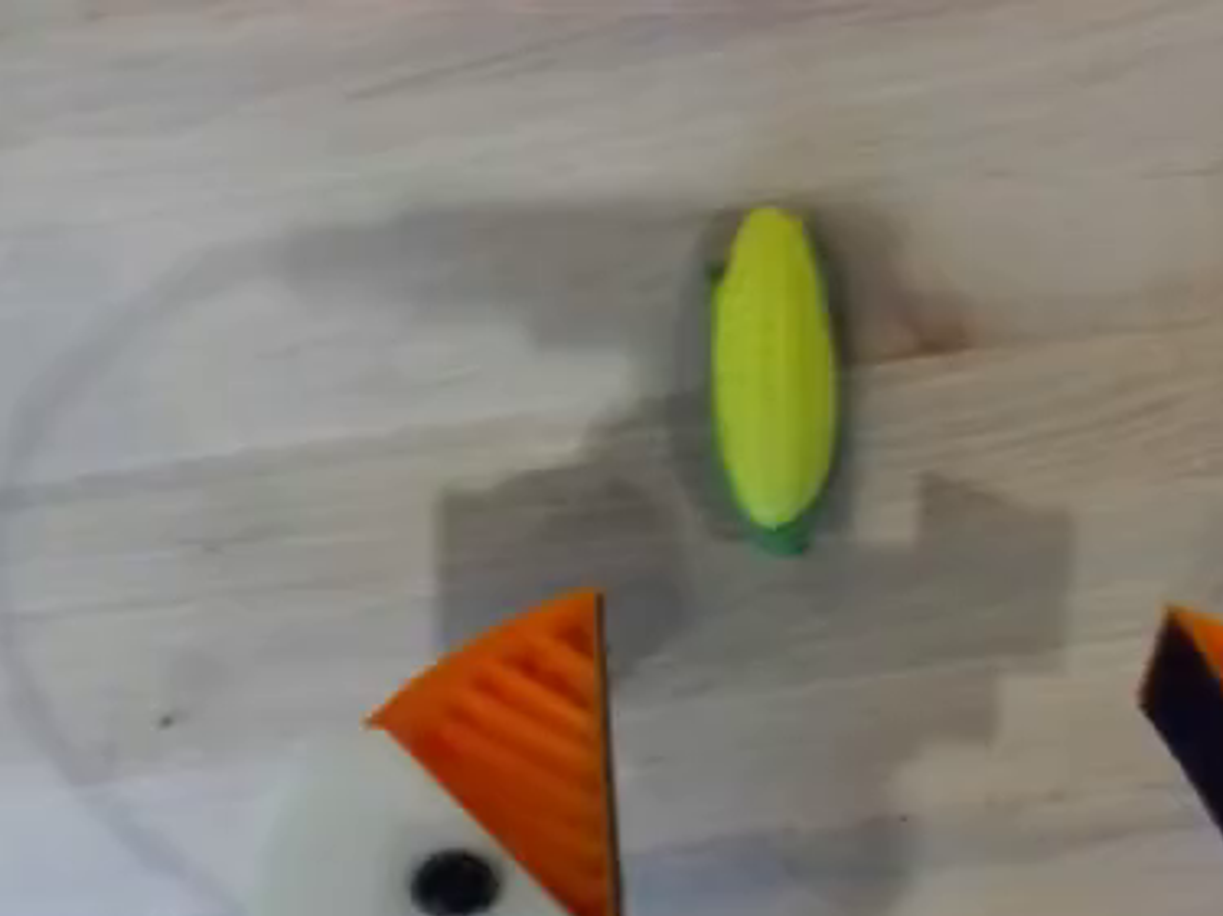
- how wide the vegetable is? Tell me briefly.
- For the vegetable, the width is 0.03 m.
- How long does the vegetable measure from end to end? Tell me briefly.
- The true length of the vegetable, not its pixel size, is 0.09 m.
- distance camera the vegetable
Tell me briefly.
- From the viewpoint of this photo, the vegetable is 0.31 m away.
